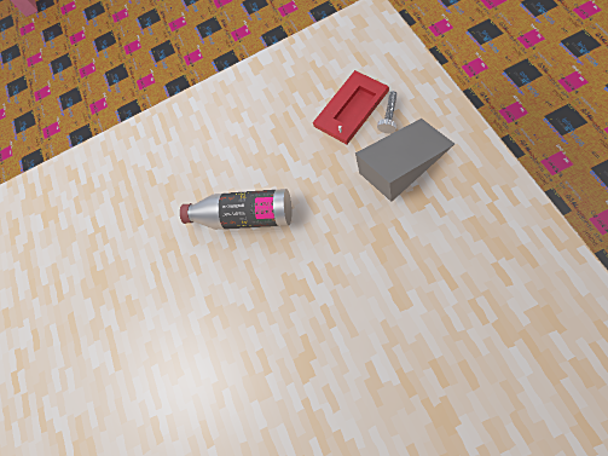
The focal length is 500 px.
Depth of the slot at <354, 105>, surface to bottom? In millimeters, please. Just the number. 10
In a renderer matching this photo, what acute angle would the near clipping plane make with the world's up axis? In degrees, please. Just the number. 67
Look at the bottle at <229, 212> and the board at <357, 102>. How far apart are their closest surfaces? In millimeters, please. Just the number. 119
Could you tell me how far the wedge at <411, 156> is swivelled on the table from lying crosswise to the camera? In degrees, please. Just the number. 41
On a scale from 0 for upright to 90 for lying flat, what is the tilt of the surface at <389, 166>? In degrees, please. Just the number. 64
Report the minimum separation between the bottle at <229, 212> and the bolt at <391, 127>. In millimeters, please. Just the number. 168
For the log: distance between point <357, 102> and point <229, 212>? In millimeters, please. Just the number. 276
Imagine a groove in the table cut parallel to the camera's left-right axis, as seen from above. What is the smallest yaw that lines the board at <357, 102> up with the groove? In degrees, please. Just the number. 52
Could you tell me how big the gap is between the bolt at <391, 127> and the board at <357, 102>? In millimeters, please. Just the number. 9
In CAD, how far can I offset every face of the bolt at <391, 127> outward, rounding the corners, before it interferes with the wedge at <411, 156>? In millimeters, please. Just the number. 8
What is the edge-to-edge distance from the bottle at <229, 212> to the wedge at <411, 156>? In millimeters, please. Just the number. 108
